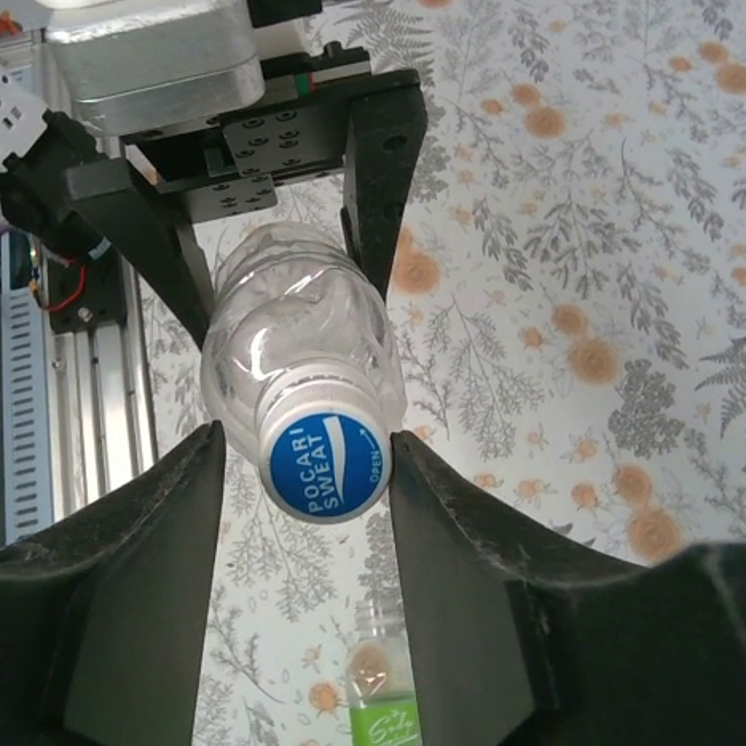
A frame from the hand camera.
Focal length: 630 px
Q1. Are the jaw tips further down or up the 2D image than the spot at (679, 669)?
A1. Up

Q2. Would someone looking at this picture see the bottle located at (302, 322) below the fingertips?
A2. No

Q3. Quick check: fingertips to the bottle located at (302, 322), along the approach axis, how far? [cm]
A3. 4.7 centimeters

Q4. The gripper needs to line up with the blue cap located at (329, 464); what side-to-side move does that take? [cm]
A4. Right 0.6 centimeters

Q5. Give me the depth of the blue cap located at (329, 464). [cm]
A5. 14.1 centimeters

